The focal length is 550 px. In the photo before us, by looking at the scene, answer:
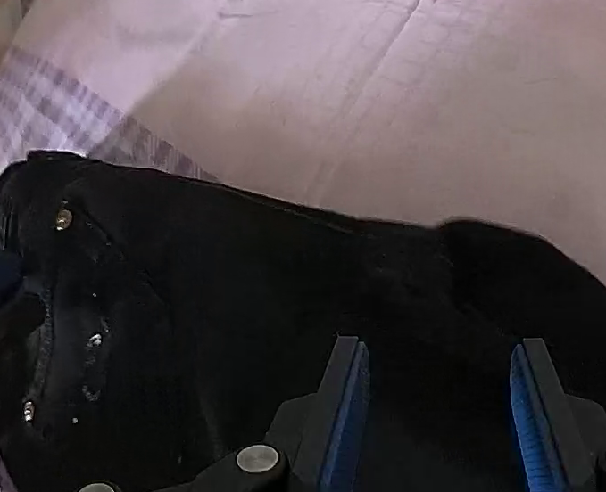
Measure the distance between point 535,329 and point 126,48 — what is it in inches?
13.49

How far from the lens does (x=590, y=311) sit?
0.13 m

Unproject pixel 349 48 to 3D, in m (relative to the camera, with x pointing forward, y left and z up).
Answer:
(0.224, -0.018, 0.084)

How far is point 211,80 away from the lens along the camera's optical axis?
0.28m

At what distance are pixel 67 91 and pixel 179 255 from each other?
0.931 ft

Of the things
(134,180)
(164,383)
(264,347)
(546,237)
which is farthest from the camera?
(134,180)

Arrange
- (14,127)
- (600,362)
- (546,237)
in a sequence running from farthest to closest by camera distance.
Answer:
(14,127)
(546,237)
(600,362)

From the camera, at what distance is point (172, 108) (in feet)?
0.98

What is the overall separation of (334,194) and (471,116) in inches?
2.32

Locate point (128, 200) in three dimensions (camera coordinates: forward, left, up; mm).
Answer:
(238, 79, 19)

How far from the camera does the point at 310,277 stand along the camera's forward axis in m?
0.17

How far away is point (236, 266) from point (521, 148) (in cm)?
10.3

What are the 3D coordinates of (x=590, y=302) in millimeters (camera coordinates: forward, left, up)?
(133, -76, -16)

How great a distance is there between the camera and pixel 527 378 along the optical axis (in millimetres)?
94

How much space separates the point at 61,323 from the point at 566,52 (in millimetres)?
248

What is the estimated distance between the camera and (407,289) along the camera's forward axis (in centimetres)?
15.2

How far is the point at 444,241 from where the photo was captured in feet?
0.49

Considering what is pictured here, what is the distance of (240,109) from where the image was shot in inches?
10.18

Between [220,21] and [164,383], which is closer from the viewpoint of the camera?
[164,383]

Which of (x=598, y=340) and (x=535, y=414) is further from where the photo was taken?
(x=598, y=340)

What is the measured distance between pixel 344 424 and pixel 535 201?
10.1cm

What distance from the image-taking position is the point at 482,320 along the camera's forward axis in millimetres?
139
